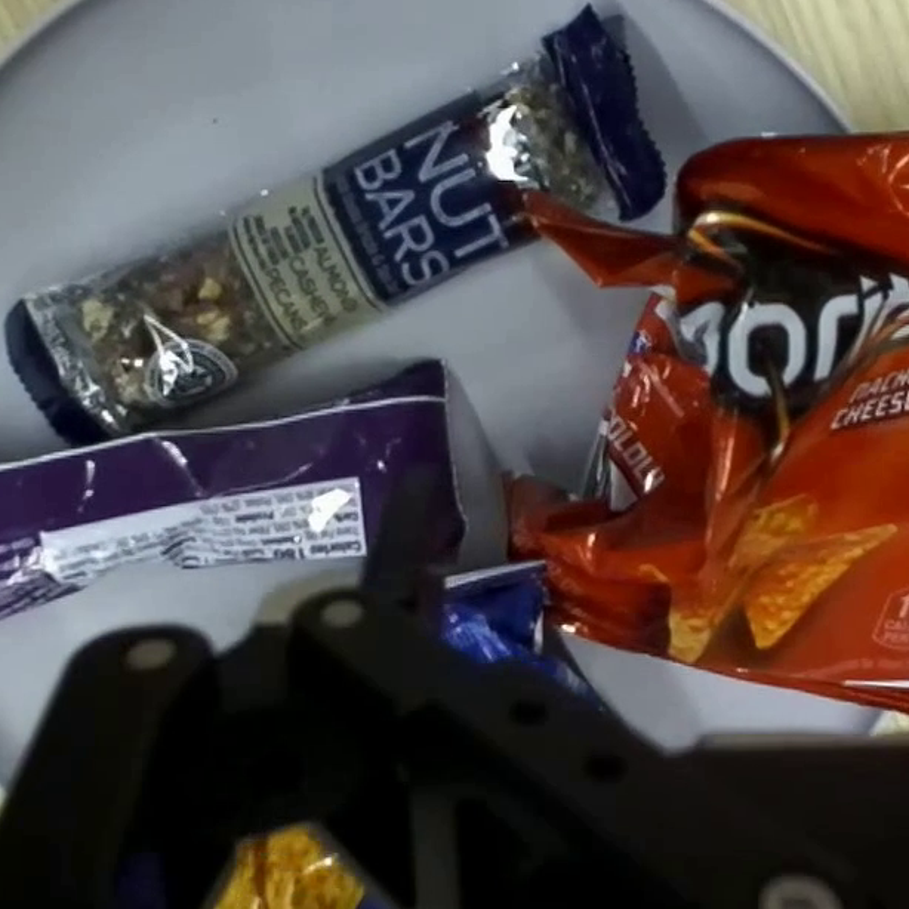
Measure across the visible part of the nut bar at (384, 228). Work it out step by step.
Physical size ≈ 15.7 cm
Endpoints: (40, 406), (636, 100)
Apparent size = √((636 - 40)² + (406 - 100)²) = 670 px
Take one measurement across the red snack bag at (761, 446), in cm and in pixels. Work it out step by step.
Physical size ≈ 11.3 cm
Endpoints: (714, 670), (828, 137)
Apparent size = √((828 - 714)² + (670 - 137)²) = 545 px
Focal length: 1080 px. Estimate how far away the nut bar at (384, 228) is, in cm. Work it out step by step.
Depth = focal length · physical size / apparent size = 1080 · 15.7 / 670 = 25.3 cm
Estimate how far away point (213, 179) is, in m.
0.256
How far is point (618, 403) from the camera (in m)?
0.251
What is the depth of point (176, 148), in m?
0.254
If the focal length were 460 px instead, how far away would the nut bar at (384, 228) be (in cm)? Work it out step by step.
Depth = focal length · physical size / apparent size = 460 · 15.7 / 670 = 10.8 cm
